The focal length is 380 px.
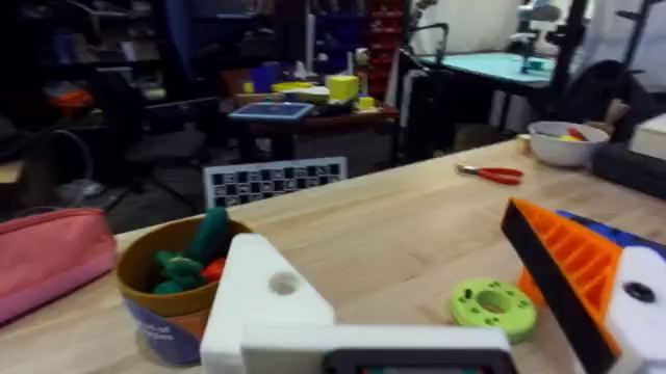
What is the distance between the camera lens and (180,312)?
350 millimetres

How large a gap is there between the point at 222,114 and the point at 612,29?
2.985 m

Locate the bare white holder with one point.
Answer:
(264, 296)

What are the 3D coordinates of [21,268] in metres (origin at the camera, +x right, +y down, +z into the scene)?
(-0.364, 0.092, 0.447)

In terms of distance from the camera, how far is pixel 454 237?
588 mm

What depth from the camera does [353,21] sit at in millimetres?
3677

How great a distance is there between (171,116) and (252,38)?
108.3 centimetres

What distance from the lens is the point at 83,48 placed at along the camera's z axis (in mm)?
3511

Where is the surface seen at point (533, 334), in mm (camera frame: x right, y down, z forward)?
(221, 156, 413)

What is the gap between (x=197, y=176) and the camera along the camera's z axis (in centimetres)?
311.0

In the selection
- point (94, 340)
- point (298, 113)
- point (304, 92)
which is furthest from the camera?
point (304, 92)

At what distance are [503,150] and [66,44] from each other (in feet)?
13.041

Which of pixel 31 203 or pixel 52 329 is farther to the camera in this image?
pixel 31 203

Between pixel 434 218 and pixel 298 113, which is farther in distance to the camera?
pixel 298 113

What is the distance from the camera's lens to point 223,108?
3.529 m

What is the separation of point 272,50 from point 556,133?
10.725ft

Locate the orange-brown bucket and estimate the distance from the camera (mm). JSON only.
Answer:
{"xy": [146, 301], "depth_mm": 344}

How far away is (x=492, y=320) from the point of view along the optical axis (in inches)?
15.87

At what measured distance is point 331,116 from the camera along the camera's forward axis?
1.674 meters
